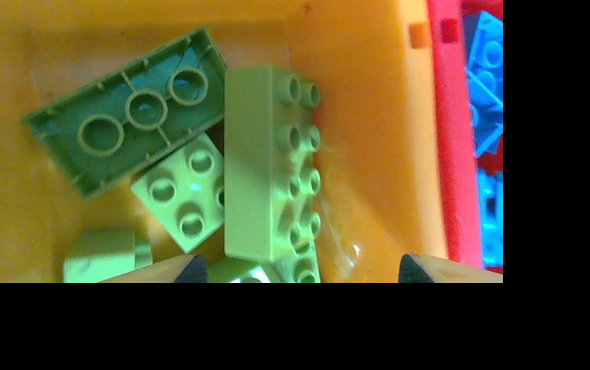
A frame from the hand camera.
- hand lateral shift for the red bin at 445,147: 1.5 in right
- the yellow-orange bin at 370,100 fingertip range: 2.1 in
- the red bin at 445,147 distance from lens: 4.0 in
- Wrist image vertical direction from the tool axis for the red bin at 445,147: up
